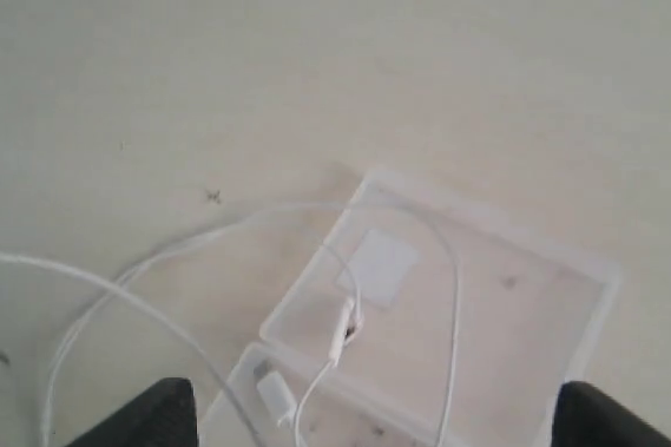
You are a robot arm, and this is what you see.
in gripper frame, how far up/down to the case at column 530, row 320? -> 0.031 m down.
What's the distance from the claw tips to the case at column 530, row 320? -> 0.129 m.
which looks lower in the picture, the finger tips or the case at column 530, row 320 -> The finger tips.
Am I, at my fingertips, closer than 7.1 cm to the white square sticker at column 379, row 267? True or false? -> False.
